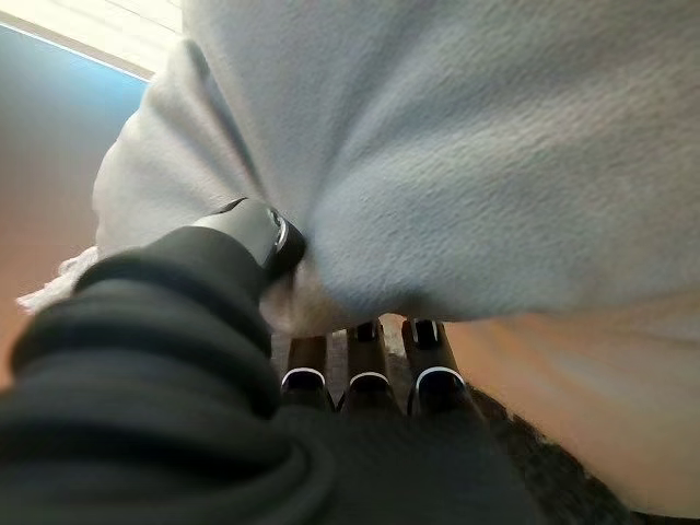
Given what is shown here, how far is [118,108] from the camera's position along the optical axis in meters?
0.74

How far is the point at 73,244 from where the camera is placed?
759 millimetres

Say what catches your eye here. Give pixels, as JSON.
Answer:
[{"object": "cushion", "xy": [459, 164]}]

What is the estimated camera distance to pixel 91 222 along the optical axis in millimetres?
764

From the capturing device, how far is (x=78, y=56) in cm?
70.3

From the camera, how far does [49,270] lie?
2.467 feet
